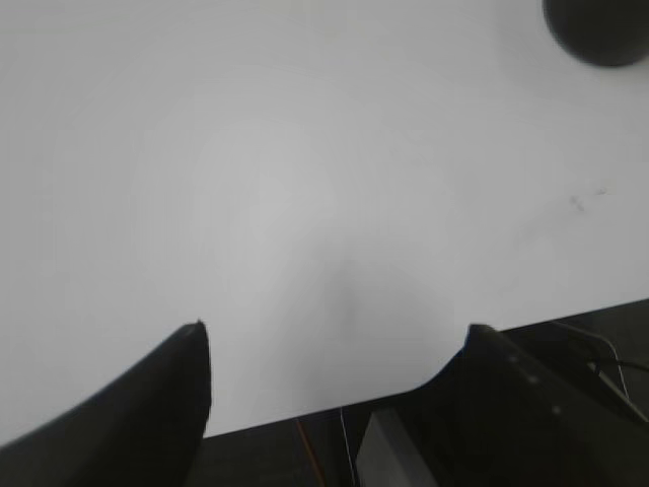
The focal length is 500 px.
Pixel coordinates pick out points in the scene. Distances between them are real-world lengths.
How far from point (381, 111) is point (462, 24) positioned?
8.4 cm

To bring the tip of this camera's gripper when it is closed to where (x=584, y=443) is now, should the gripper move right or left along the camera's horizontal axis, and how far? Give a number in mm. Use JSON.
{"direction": "right", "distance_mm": 34}

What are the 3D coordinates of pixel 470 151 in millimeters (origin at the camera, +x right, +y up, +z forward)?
(97, 52, 338)

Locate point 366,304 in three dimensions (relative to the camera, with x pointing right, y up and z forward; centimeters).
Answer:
(2.6, -5.0, 32.6)

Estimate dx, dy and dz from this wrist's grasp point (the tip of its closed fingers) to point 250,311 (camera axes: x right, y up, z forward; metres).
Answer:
(-0.052, -0.022, 0.205)

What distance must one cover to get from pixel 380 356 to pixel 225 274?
11.4cm

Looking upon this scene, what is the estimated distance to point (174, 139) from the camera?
0.339 meters

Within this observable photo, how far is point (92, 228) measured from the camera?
33.0 cm

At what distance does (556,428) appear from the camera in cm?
7.6

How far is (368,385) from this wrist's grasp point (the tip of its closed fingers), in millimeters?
212

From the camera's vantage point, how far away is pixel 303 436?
1094 millimetres

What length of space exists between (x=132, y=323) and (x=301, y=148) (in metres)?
0.159

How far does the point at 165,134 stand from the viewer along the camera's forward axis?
33.9 centimetres

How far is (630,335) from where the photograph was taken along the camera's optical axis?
3.714 feet

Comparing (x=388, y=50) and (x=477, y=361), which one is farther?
(x=388, y=50)

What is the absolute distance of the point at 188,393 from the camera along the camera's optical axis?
104 mm

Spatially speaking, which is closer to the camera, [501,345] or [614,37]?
[501,345]

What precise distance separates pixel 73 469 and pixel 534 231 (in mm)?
319

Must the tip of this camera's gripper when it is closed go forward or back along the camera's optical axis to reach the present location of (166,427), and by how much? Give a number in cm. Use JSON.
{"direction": "back", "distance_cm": 2.6}

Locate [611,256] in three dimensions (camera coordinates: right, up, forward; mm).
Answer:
(187, -18, 331)

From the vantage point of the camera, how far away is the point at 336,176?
336 mm

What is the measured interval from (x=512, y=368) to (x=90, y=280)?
0.980 ft

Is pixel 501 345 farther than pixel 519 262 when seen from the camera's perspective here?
No

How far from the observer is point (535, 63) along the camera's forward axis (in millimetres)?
346

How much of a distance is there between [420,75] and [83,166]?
236 millimetres
